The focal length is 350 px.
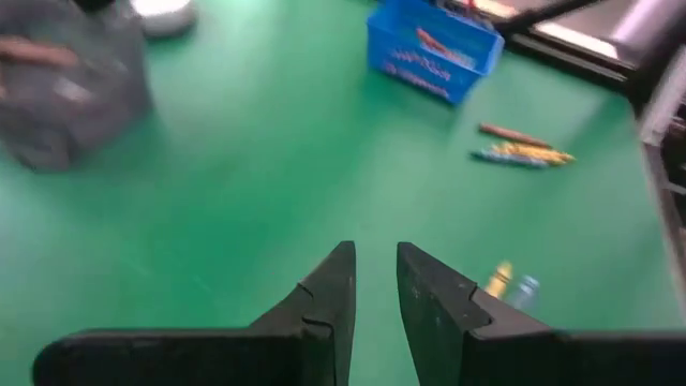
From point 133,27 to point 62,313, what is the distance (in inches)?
8.45

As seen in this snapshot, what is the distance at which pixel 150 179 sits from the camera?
11.18 inches

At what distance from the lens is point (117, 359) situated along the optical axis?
36 millimetres

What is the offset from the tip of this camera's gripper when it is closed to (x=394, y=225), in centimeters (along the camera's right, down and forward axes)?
(3.3, 0.7, 19.4)

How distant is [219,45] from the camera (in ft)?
1.34

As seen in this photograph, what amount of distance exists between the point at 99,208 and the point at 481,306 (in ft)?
0.95

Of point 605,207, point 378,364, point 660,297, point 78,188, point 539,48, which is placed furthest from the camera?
point 539,48

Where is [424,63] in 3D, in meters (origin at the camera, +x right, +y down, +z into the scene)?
(0.091, -0.154, 0.402)

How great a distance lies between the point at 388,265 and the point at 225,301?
12.5cm

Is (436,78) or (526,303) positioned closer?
(526,303)

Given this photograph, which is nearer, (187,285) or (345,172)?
(187,285)

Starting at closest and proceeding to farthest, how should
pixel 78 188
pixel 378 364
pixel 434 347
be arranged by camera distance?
pixel 434 347 → pixel 378 364 → pixel 78 188

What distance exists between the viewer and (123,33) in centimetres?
26.5

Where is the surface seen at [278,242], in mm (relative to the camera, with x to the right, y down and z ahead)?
(-53, 36, 272)

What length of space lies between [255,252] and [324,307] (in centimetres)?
21.0

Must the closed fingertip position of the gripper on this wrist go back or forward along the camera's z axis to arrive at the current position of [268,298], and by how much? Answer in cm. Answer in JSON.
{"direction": "forward", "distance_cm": 13.5}

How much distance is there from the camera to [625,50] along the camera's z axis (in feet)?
1.90

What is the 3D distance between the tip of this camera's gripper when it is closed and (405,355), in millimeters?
162

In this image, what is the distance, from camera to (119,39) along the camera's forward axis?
263 millimetres

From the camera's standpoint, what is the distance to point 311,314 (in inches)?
2.45

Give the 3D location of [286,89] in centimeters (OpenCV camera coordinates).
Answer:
(-6.6, -11.9, 38.5)

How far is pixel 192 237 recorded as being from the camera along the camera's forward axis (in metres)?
0.26

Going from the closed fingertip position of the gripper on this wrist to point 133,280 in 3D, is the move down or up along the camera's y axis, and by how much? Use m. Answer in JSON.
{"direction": "down", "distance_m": 0.038}

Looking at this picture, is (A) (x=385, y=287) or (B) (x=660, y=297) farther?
(B) (x=660, y=297)

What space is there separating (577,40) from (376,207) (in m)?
0.54

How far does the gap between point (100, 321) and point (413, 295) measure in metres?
0.22

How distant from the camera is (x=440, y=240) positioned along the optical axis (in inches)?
11.95
